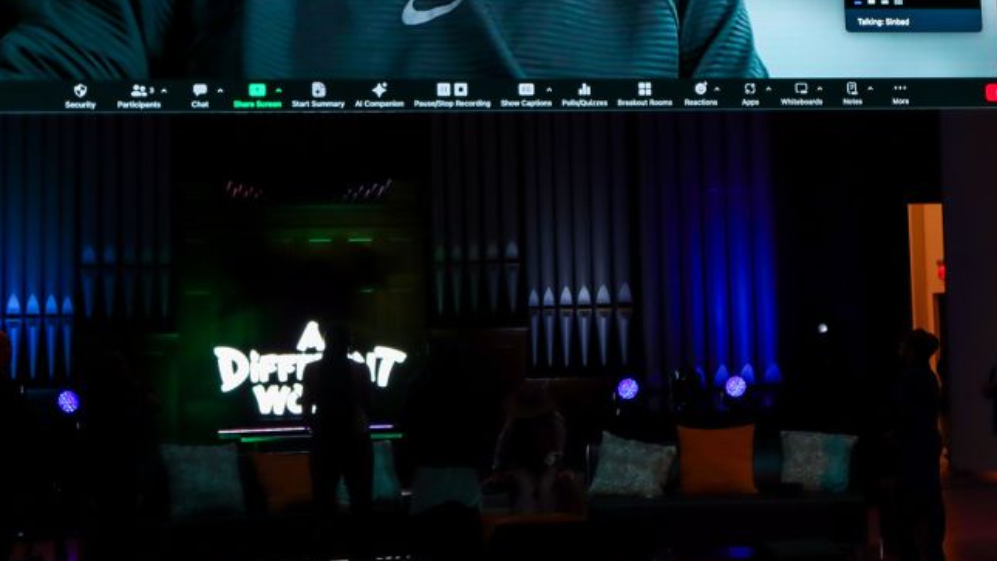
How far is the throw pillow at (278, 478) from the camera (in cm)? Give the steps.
Endpoints: (278, 451), (278, 513)
Actual size ≈ 29.7 cm
Size in the image = 513 - 451 = 62 px
Focal length ≈ 1700 px
Depth = focal length · actual size / size in the image = 1700 · 29.7 / 62 = 814.4 cm
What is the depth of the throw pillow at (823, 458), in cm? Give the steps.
Endpoints: (780, 462), (852, 462)
Actual size ≈ 36.8 cm
Size in the image = 852 - 780 = 72 px
Depth = focal length · actual size / size in the image = 1700 · 36.8 / 72 = 868.9 cm
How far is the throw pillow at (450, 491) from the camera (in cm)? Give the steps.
Endpoints: (410, 490), (481, 486)
Actual size ≈ 34.0 cm
Size in the image = √((481 - 410)² + (490 - 486)²) = 71 px
Depth = focal length · actual size / size in the image = 1700 · 34.0 / 71 = 814.1 cm
